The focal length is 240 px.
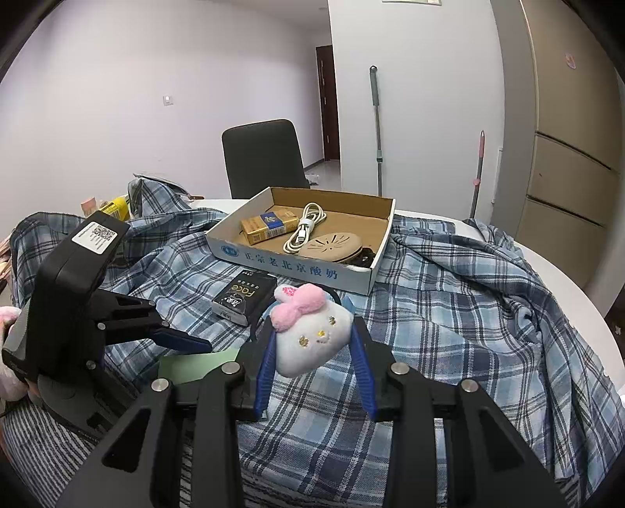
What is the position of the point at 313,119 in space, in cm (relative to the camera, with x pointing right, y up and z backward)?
(2.9, 229.1, -342.0)

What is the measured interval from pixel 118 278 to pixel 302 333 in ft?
1.255

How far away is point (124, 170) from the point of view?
120.5 centimetres

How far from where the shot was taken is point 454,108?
89.8 cm

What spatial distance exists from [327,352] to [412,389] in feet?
0.157

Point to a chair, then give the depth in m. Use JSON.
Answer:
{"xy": [262, 156], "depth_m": 1.031}

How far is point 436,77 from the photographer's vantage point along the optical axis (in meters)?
0.843

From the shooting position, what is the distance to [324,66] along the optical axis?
3.025 metres

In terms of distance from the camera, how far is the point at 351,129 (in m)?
1.229

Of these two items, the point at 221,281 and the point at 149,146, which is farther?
the point at 149,146

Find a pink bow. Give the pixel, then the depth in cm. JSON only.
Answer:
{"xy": [308, 299], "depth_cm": 10.8}

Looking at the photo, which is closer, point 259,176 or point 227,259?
point 227,259

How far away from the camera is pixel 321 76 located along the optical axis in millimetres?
3167

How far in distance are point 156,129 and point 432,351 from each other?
203.4 centimetres

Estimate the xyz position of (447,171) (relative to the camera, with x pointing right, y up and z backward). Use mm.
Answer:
(758, 498, -1112)

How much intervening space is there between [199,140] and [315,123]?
239.2cm

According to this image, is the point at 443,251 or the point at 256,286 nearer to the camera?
the point at 256,286

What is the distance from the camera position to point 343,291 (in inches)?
10.77

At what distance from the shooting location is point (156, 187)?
36.2cm
